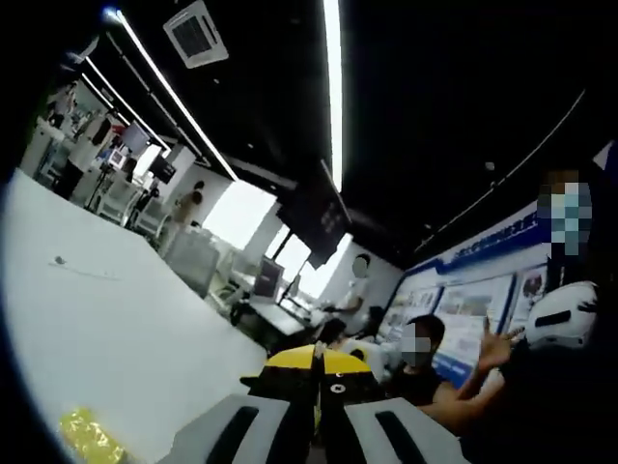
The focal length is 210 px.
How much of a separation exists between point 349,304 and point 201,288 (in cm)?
162.9

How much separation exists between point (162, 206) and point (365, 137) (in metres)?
3.005

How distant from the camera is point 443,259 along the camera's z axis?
2.728m

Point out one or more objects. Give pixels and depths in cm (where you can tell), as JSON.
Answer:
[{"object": "yellow block", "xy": [89, 435]}, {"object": "poster wall", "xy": [483, 309], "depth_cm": 125.5}]

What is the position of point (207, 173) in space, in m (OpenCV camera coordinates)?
(-3.328, -2.354, 5.090)

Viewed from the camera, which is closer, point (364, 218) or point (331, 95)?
point (331, 95)

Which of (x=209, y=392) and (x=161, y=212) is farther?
(x=161, y=212)

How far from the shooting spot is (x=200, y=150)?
173.35 inches

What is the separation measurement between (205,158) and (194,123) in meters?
2.084

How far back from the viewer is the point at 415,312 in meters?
2.662

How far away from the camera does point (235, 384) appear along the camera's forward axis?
1.400 ft

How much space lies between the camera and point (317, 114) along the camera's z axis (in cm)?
205.7

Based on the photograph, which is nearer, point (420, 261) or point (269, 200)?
point (420, 261)

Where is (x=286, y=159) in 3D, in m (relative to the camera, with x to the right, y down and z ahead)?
(-0.586, -1.651, 3.349)

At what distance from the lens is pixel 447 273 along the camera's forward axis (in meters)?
2.353

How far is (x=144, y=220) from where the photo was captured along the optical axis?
209.4cm

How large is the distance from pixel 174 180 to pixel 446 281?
6663mm

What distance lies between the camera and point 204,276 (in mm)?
1443
